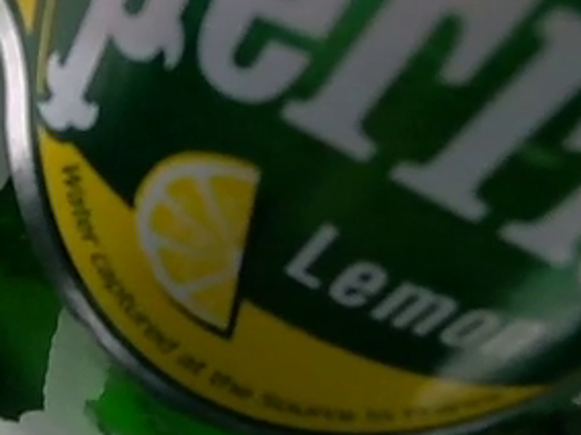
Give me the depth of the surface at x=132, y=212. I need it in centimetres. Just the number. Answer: 6.6
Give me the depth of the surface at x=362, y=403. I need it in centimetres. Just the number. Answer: 7.3
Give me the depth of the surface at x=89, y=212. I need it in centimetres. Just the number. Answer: 6.8
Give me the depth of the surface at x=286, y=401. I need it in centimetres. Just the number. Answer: 7.3
